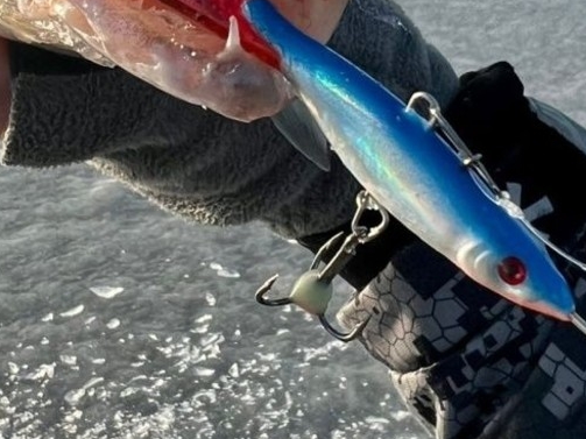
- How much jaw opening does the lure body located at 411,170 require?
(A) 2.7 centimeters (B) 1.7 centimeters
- B
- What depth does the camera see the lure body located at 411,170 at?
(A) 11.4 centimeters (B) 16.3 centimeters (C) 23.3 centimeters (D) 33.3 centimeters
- D
